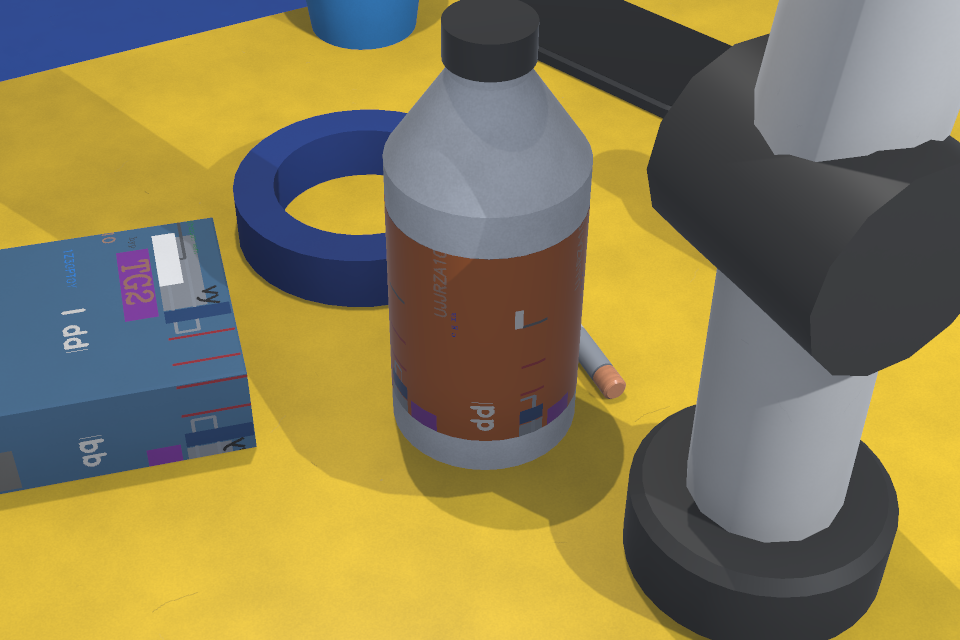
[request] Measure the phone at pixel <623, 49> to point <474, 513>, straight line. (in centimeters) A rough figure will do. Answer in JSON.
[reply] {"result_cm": 31}
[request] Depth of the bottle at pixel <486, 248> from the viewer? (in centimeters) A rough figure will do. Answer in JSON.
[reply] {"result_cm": 45}
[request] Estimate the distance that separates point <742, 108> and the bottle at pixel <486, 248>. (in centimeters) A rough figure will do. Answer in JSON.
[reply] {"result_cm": 10}
